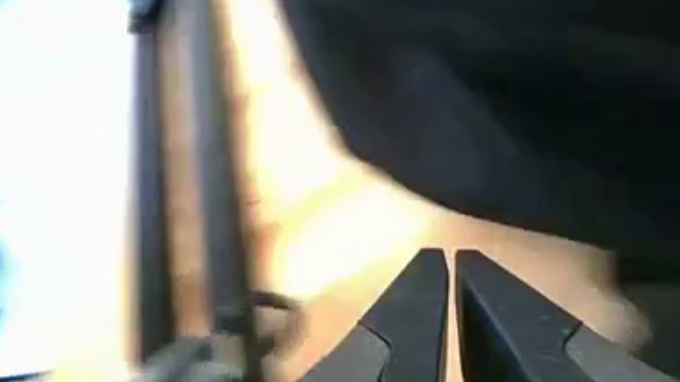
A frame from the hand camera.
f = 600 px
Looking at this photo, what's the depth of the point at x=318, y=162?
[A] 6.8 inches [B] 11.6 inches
[B]
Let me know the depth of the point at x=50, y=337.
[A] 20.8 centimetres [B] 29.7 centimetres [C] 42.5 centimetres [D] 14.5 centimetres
[C]
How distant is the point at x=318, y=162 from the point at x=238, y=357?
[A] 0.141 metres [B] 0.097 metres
[B]
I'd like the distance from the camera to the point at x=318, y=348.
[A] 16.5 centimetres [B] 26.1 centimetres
[B]
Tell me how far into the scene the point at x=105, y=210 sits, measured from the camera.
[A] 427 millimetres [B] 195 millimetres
[A]
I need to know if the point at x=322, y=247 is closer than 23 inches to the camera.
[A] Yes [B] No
[A]
